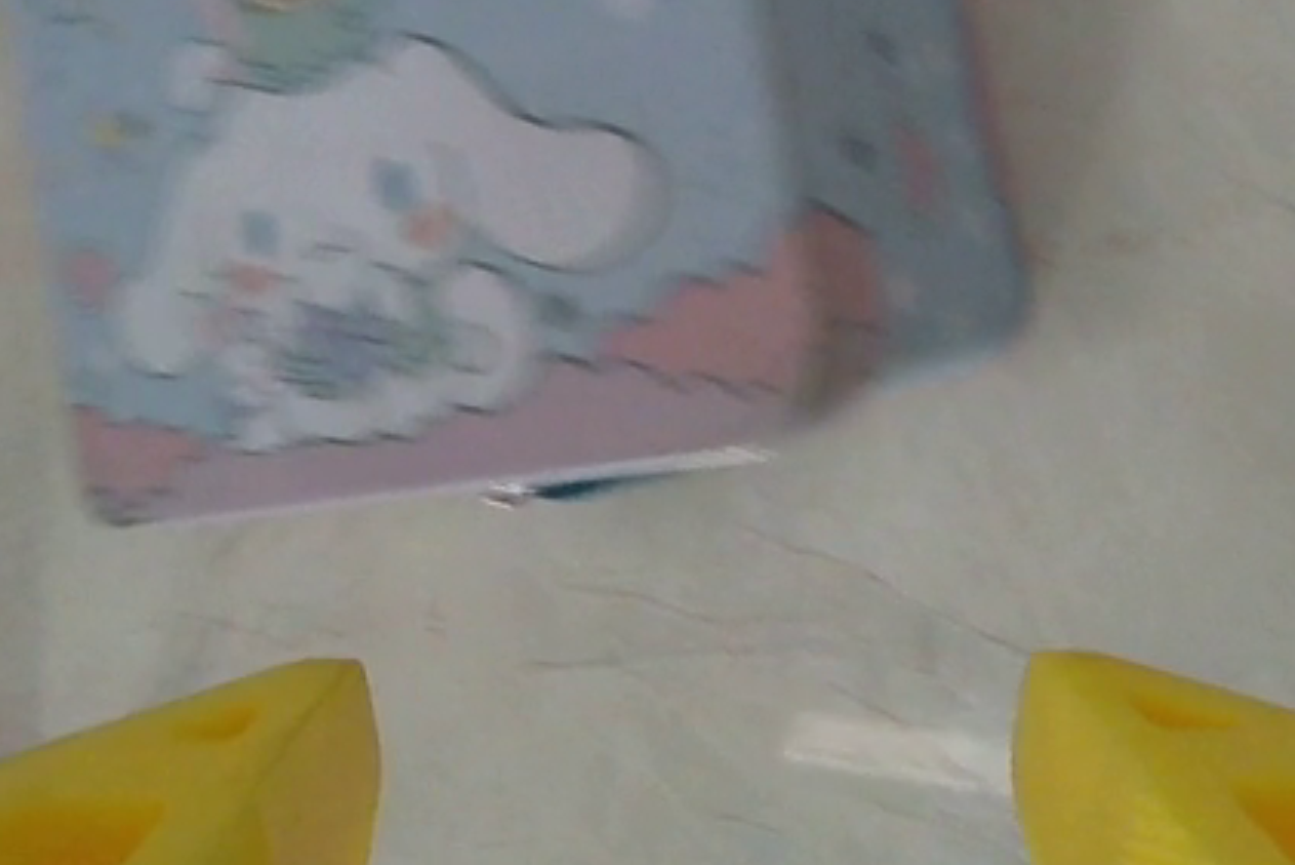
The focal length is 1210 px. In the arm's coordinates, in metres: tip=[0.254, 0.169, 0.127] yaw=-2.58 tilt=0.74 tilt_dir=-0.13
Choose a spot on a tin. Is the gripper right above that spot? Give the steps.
Tin: at (472, 44)
Going straight down, the gripper lands at: (1128, 465)
Offset right in the image ≈ -0.068 m
Offset up in the image ≈ 0.064 m
Image right, in the arm's axes = (cos(yaw), sin(yaw)) = (cos(-2.58), sin(-2.58)) = (-0.846, -0.533)
Image up, in the arm's axes = (-sin(yaw), cos(yaw)) = (0.533, -0.846)
Move = offset right × image right + offset up × image up = -0.068 × (-0.846, -0.533) + 0.064 × (0.533, -0.846) = (0.092, -0.018) m
Target = tip + move = (0.254, 0.169) + (0.092, -0.018) = (0.346, 0.151) m
Length of the move = √(0.092² + (-0.018)²) = 0.094 m
Lined up (within 0.02 m)? 0.094 ≥ 0.02, so no
